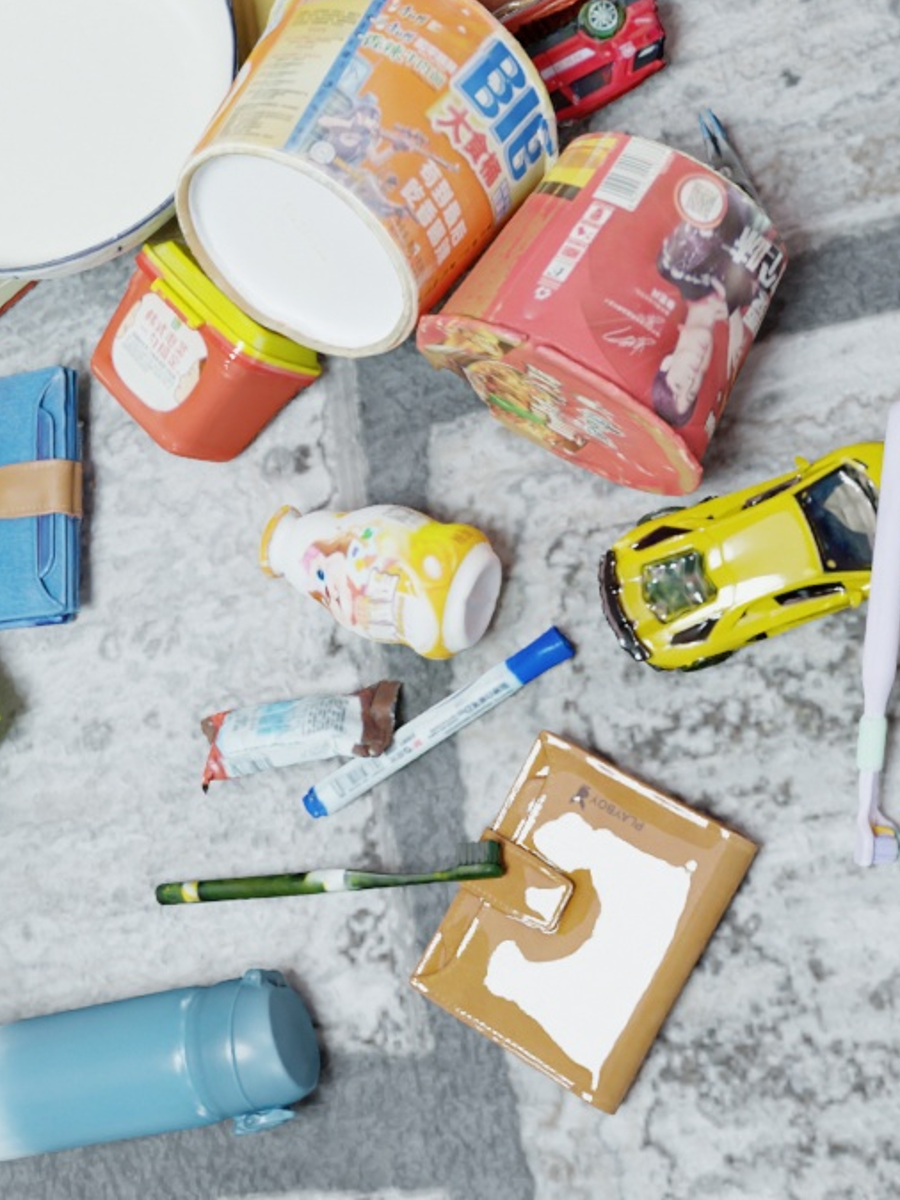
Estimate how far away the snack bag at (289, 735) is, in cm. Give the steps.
Edge pixels: (207, 751), (396, 712)
Actual size across the line of sight ≈ 9.1 cm
Size in pixels = sqrt((396 - 207)^2 + (751 - 712)^2) = 193 px
Focal length ≈ 1630 px
Depth = focal length * actual size / size in pixels = 1630 * 9.1 / 193 = 76.9 cm
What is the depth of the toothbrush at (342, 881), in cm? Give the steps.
Edge pixels: (158, 903), (502, 857)
Actual size across the line of sight ≈ 15.9 cm
Size in pixels = sqrt((502 - 158)^2 + (903 - 857)^2) = 347 px
Depth = focal length * actual size / size in pixels = 1630 * 15.9 / 347 = 74.7 cm
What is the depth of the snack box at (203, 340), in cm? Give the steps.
Edge pixels: (139, 251), (308, 386)
Actual size across the line of sight ≈ 10.6 cm
Size in pixels = sqrt((308 - 139)^2 + (386 - 251)^2) = 216 px
Depth = focal length * actual size / size in pixels = 1630 * 10.6 / 216 = 80.0 cm
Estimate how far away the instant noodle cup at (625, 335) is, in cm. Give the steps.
Edge pixels: (664, 145), (541, 447)
Actual size across the line of sight ≈ 14.0 cm
Size in pixels = sqrt((664 - 541)^2 + (447 - 145)^2) = 326 px
Depth = focal length * actual size / size in pixels = 1630 * 14.0 / 326 = 70.0 cm
